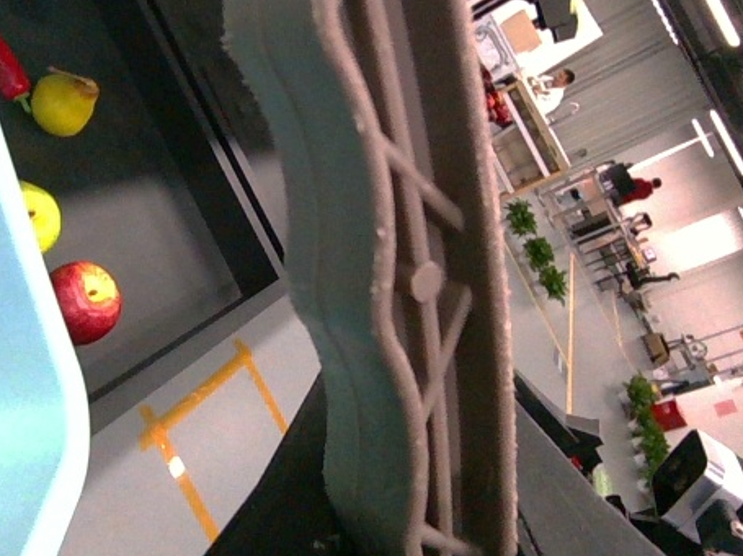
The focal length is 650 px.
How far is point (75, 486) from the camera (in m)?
0.22
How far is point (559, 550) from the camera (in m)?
0.06
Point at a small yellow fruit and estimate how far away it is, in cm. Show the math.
Pixel: (62, 97)
Edge pixels: (52, 134), (72, 75)
Size in pixels = sqrt((72 - 52)^2 + (134 - 75)^2) = 62 px
Actual size: about 7.1 cm
Distance from the camera = focal length * actual size / size in pixels = 650 * 7.1 / 62 = 74.4 cm
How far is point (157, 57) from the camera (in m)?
0.95
